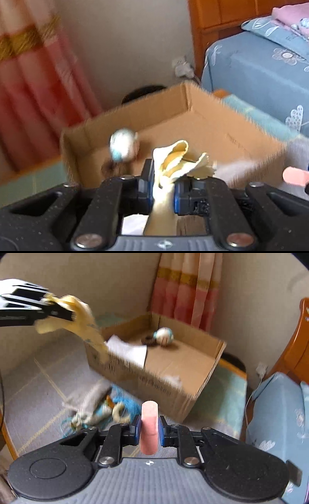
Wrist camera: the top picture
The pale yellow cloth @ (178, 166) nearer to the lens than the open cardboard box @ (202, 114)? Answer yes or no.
yes

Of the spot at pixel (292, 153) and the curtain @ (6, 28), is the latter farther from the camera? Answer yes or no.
yes

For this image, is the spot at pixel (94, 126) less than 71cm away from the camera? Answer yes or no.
yes

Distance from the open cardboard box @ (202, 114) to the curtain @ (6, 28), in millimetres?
approximately 560mm

